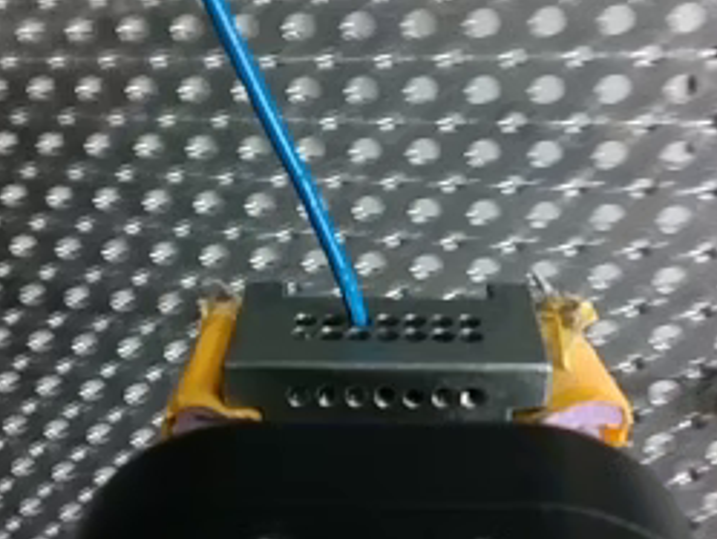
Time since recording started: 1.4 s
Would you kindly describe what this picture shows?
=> A dark block with rows of round holes sits between two yellow-wrapped gripper fingers, with a blue cable running to it over a shiny, bumpy metallic surface.
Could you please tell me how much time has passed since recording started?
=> 1.4 s
What's the distance to pixel (x=148, y=177) from the camera position?
=> Approx. 321mm.
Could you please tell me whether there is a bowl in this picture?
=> No, there isn't.
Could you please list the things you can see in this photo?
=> Blue cable, dark block with holes, yellow-wrapped fingers, bumpy metallic surface
